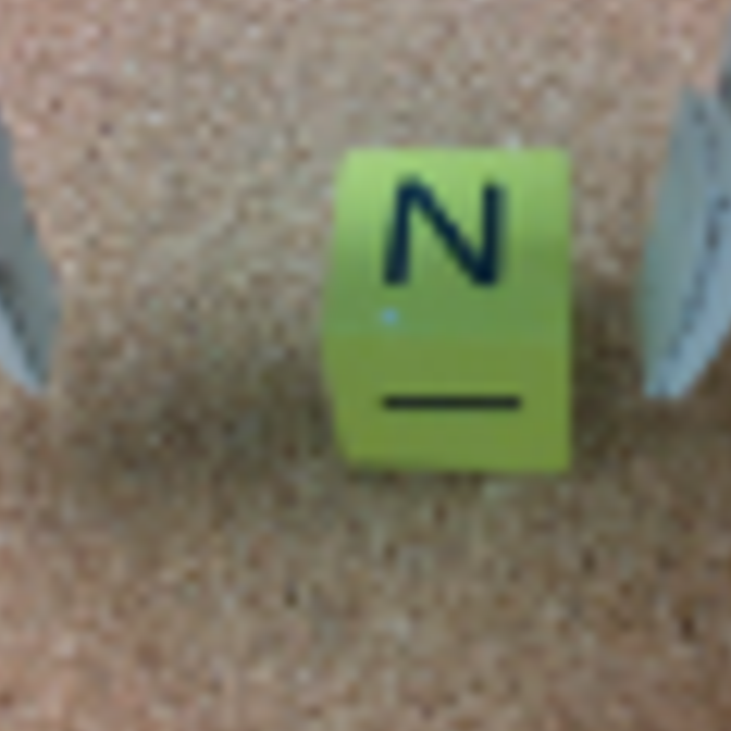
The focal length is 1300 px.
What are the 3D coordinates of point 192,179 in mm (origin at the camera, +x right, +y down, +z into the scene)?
(-32, -35, 244)

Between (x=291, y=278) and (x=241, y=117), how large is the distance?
0.043 meters

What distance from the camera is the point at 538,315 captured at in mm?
176

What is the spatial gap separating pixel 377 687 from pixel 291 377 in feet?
0.181

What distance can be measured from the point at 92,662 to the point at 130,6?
0.479 ft

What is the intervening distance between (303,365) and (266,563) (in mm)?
36

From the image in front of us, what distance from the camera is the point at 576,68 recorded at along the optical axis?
0.251m

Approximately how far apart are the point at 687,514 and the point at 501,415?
32mm

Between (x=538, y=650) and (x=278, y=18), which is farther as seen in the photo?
(x=278, y=18)

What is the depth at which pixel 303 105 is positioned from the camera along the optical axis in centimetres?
25.2

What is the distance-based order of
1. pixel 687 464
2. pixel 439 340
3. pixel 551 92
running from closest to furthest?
pixel 439 340 → pixel 687 464 → pixel 551 92

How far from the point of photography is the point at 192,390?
0.216 meters

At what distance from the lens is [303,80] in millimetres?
257

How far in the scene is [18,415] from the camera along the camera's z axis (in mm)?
216

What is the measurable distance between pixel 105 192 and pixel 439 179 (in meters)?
0.081

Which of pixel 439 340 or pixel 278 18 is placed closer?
pixel 439 340

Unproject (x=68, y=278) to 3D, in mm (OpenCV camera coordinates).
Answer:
(-53, -16, 232)

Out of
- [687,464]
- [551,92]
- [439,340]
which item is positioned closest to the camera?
[439,340]

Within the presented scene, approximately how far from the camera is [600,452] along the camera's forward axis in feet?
0.664

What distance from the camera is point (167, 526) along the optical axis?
20.2 centimetres

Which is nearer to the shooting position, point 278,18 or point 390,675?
point 390,675

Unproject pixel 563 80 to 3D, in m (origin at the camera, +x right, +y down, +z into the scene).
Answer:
(0.038, -0.055, 0.250)

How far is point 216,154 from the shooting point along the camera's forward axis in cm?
24.7
